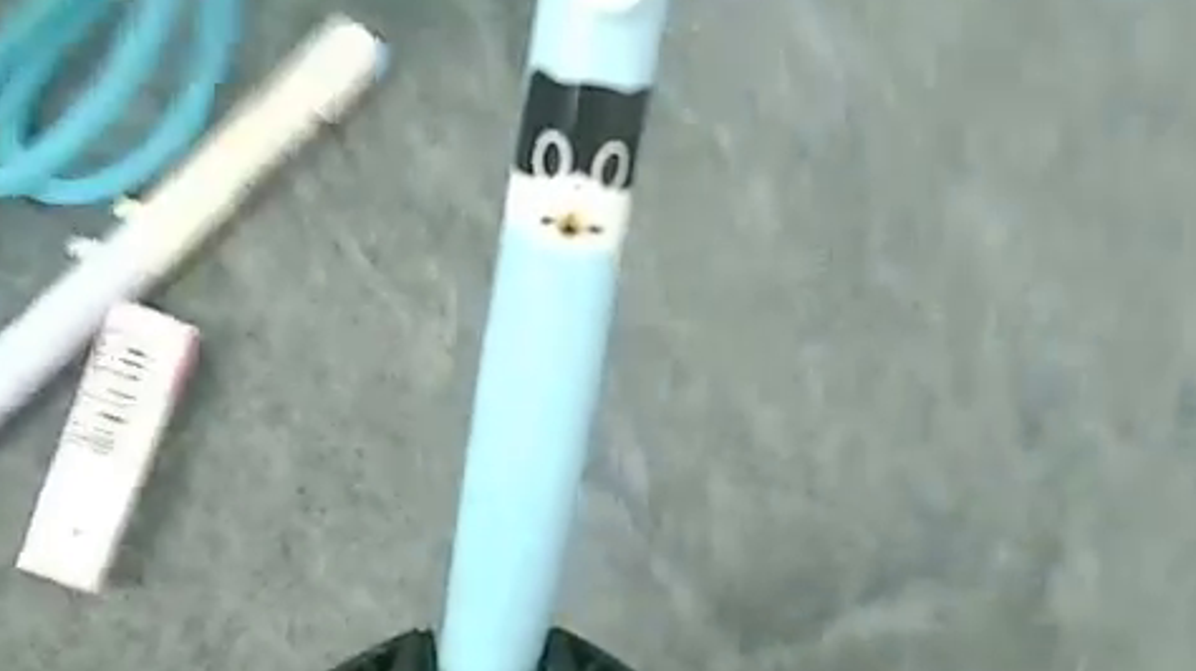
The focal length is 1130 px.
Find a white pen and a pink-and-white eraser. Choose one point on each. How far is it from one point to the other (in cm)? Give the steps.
White pen: pixel (331, 69), depth ≈ 24.6 cm
Pink-and-white eraser: pixel (142, 354), depth ≈ 23.1 cm
Offset in the image plane ≈ 7.3 cm
Depth offset = 24.6 − 23.1 = 1.5 cm
Straight-line distance = √(offset in the image plane² + depth offset²) = √(7.3² + 1.5²) = 7.5 cm
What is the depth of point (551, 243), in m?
0.105
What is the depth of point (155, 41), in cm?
24.4
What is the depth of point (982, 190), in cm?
28.7
